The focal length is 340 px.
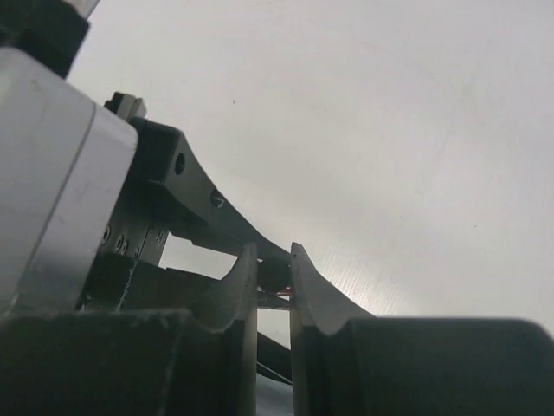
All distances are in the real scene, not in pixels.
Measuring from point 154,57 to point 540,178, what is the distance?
59.3 centimetres

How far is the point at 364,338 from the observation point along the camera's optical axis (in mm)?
35

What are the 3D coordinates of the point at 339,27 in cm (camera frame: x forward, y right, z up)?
(51.8, 9.5, 28.6)

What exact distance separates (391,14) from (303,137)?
0.794ft

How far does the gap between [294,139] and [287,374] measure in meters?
0.319

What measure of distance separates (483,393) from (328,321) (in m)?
0.041

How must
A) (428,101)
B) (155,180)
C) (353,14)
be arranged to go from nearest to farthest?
1. (155,180)
2. (428,101)
3. (353,14)

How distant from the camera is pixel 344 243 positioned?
0.458 m

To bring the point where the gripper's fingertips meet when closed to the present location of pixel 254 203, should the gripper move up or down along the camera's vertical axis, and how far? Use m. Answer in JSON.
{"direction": "up", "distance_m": 0.031}

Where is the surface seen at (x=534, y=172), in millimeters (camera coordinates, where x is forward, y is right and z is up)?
(458, 351, 55)

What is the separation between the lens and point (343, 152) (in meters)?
0.481

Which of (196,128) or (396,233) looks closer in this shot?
(396,233)

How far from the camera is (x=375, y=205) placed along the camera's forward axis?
0.464m

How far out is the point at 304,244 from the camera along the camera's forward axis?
1.514ft

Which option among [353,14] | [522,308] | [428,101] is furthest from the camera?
[353,14]

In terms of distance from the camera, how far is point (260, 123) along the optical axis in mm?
497

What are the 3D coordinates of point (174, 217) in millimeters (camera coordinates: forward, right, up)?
(142, -43, -2)

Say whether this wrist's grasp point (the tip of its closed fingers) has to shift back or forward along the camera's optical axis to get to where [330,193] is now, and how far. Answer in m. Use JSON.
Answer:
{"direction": "forward", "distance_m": 0.322}

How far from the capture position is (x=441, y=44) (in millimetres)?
501

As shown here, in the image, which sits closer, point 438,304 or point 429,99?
point 438,304

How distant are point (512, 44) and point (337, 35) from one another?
25.8 centimetres

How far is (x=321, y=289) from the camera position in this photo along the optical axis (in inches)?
3.68

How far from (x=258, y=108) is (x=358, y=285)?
0.291m

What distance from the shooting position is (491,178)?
1.510 ft

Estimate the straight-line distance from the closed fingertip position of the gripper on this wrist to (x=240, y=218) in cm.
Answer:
2.4

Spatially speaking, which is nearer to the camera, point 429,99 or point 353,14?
point 429,99

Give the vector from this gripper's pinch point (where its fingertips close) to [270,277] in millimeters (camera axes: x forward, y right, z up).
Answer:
(-4, -2, -10)
